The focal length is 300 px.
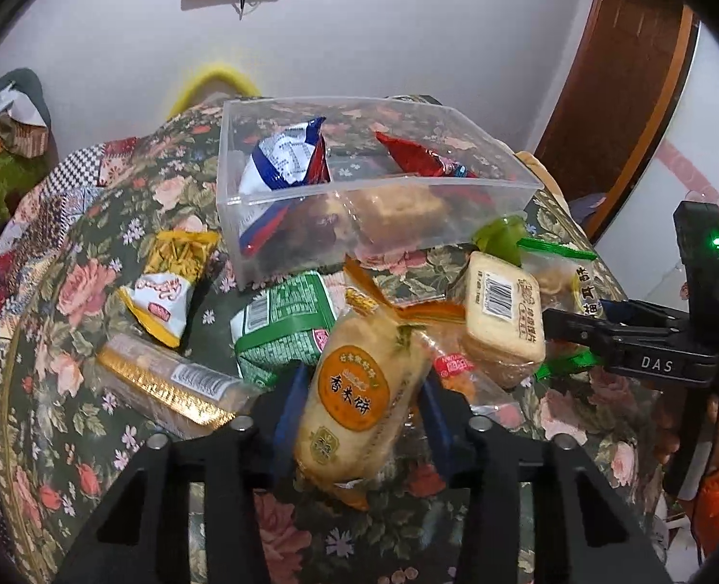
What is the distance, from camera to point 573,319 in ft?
0.496

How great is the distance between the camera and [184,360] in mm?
132

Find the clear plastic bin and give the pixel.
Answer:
[265,230]

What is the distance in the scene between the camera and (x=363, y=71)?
1.142m

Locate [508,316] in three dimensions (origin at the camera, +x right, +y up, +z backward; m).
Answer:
(0.085, -0.014, -0.152)

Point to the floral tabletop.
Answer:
(74,288)

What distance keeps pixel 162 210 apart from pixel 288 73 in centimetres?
122.9

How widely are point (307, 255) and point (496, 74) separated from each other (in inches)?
74.99

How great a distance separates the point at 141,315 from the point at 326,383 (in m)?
0.141

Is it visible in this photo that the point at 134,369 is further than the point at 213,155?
No

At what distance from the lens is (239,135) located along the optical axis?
0.780 feet

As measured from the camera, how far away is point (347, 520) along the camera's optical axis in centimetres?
11.0

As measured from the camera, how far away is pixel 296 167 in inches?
6.55

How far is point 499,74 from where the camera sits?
129.2 centimetres

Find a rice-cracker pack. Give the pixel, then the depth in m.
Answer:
(356,405), 0.097 m

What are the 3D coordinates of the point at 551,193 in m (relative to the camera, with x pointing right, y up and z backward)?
(0.284, 0.145, -0.352)

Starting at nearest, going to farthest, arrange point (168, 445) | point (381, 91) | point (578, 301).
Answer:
point (168, 445) < point (578, 301) < point (381, 91)

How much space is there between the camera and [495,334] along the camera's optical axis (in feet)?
0.468

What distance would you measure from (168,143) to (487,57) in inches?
68.99

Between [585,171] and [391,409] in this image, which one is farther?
[585,171]
